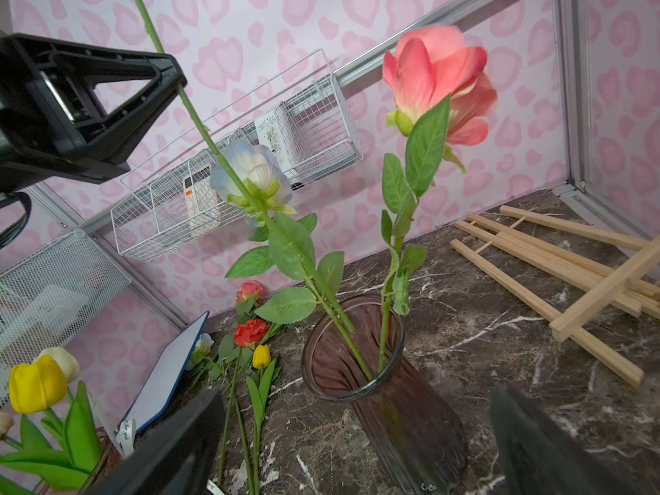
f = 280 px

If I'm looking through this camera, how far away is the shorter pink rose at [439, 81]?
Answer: 164 millimeters.
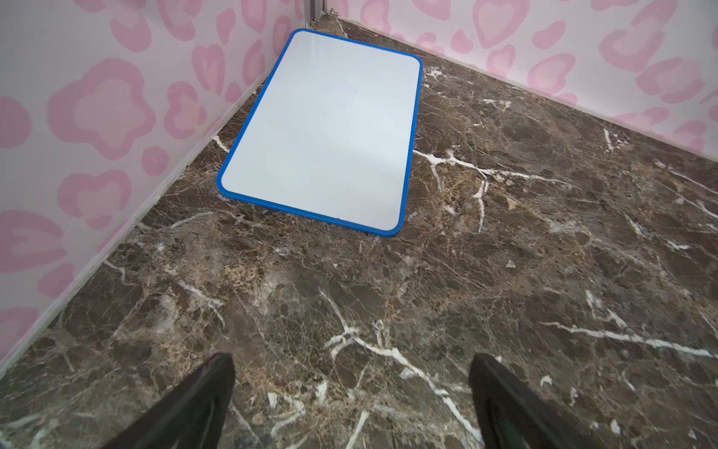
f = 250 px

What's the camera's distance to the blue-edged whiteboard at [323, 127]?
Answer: 322 millimeters.
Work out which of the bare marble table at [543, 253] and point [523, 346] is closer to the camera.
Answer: Point [523, 346].
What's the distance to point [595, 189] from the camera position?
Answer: 322 millimeters.
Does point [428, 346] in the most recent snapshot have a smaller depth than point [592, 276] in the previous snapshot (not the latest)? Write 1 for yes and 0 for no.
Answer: 1
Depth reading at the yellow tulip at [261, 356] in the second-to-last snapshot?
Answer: 591 millimeters.
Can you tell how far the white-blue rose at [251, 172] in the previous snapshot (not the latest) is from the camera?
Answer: 285 millimeters.
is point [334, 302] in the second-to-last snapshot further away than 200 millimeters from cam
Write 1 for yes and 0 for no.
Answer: 1
